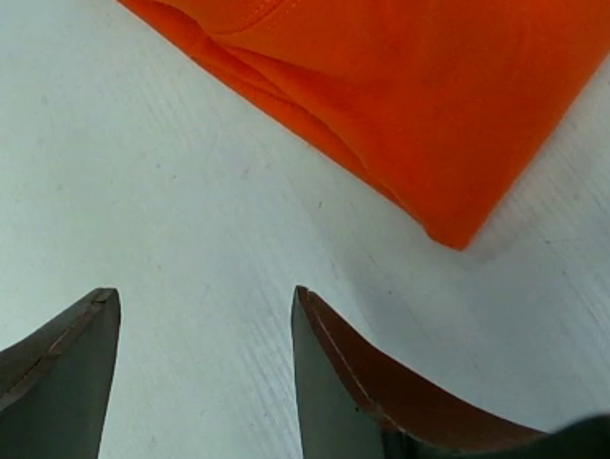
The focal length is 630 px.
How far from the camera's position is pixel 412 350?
21.5cm

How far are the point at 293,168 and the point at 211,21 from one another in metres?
0.059

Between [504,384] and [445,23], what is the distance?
112 millimetres

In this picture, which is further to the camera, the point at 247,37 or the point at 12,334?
the point at 12,334

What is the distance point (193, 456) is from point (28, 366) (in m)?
0.165

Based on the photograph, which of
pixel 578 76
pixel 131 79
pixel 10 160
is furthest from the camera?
pixel 10 160

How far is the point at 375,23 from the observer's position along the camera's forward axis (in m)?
0.195

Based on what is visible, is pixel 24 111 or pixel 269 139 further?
pixel 24 111

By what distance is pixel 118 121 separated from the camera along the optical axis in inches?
10.23

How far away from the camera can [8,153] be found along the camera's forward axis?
0.919 feet

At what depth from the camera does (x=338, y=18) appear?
0.652 feet

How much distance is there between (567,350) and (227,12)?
0.153 metres

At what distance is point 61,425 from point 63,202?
188mm

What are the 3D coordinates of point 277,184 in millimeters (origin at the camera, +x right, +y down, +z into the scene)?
(-11, -17, 234)

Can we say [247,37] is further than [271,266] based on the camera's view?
No

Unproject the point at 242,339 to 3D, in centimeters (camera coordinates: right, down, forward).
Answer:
(-2.4, 4.1, 23.6)

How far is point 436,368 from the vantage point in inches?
8.36

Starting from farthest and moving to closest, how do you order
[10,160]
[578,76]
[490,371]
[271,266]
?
[10,160], [271,266], [490,371], [578,76]

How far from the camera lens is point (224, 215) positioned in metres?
0.241

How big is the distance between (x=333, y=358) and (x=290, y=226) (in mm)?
133

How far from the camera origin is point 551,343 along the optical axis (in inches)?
7.94

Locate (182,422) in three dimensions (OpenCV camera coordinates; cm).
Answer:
(-4.8, 7.6, 24.3)

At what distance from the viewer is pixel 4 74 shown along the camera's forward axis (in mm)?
283
